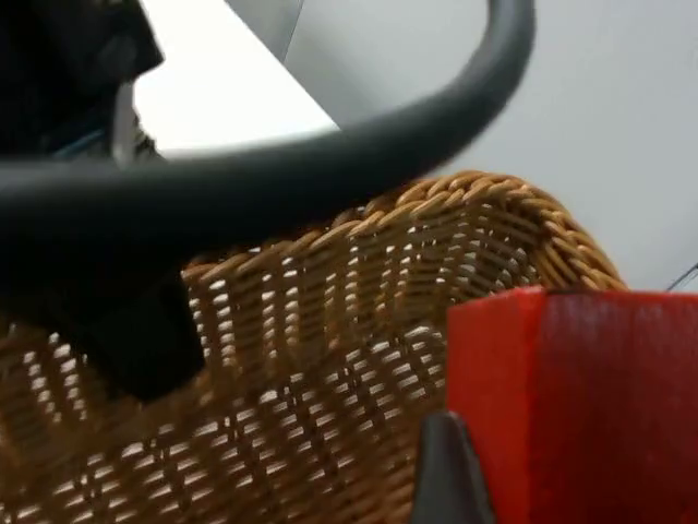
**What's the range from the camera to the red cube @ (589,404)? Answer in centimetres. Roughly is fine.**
Approx. 8 centimetres

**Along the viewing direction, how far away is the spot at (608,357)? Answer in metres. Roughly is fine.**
Approx. 0.08 metres

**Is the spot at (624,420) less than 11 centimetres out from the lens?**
Yes

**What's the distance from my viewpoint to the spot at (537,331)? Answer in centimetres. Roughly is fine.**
Approx. 8 centimetres

